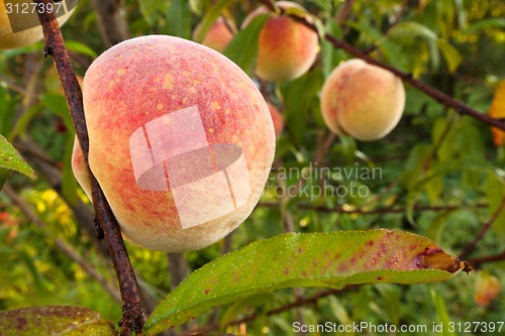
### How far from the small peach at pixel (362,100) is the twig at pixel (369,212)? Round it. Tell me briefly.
12 cm

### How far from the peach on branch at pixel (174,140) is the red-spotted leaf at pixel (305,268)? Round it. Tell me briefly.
6 cm

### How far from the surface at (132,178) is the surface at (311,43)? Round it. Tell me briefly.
31 cm

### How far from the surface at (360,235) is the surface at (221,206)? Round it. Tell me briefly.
5 cm

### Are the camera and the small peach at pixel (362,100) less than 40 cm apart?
No.

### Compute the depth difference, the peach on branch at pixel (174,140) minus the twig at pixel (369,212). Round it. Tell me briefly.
-34 cm, approximately.

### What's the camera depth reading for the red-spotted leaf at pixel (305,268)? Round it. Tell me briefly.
Maybe 28 cm.

